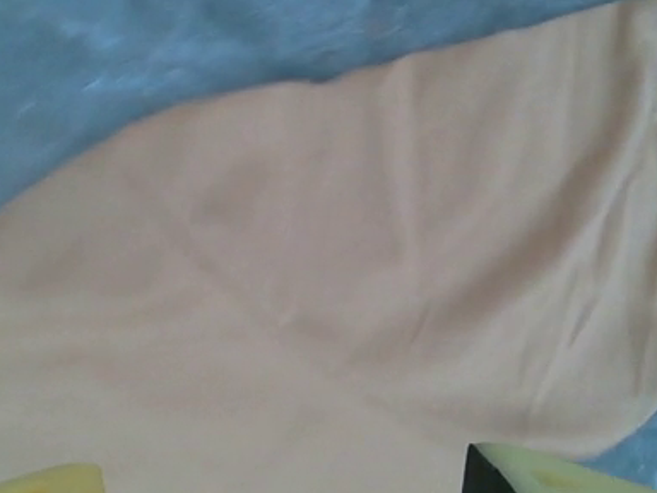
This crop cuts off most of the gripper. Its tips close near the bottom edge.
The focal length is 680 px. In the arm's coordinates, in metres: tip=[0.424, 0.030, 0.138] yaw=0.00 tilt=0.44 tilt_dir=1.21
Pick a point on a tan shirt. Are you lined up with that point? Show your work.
Tan shirt: at (269, 305)
Going straight down, the gripper lands at: (222, 324)
Offset right in the image ≈ 0.015 m
Offset up in the image ≈ 0.006 m
Image right, in the arm's axes = (cos(yaw), sin(yaw)) = (cos(0.00), sin(0.00)) = (1.000, 0.000)
Image up, in the arm's axes = (-sin(yaw), cos(yaw)) = (0.000, 1.000)
Move = offset right × image right + offset up × image up = 0.015 × (1.000, 0.000) + 0.006 × (0.000, 1.000) = (0.015, 0.006) m
Goal = tip + move = (0.424, 0.030) + (0.015, 0.006) = (0.439, 0.036) m
Distance to move = √(0.015² + 0.006²) = 0.016 m
Lined up (within 0.02 m)? 0.016 < 0.02, so yes
